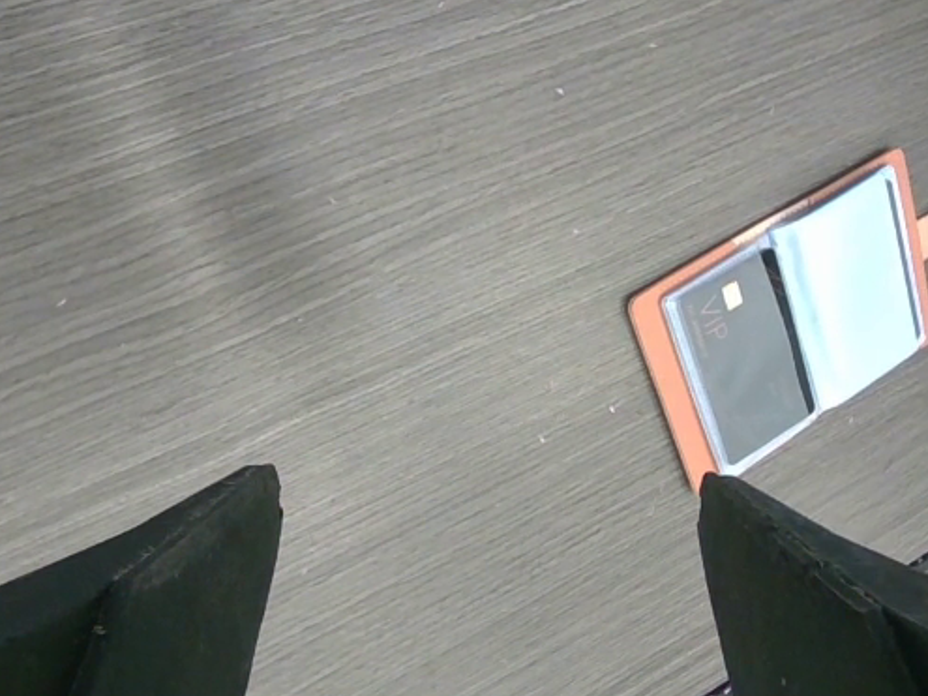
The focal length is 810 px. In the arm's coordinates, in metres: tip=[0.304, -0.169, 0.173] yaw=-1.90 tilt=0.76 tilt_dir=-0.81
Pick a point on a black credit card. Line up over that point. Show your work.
Black credit card: pixel (735, 321)
Going straight down, the gripper lands at: (313, 346)
Gap right in the picture ≈ 0.182 m
Gap up in the picture ≈ 0.000 m
Picture right, in the arm's axes = (cos(yaw), sin(yaw)) = (cos(-1.90), sin(-1.90)) = (-0.323, -0.946)
Picture up, in the arm's axes = (-sin(yaw), cos(yaw)) = (0.946, -0.323)
Move = gap right · picture right + gap up · picture up = 0.182 · (-0.323, -0.946) + 0.000 · (0.946, -0.323) = (-0.059, -0.172) m
New position = tip + move = (0.304, -0.169) + (-0.059, -0.172) = (0.245, -0.341) m
Distance to move = √((-0.059)² + (-0.172)²) = 0.182 m
Lined up to begin with (within 0.02 m)? 0.182 ≥ 0.02, so no
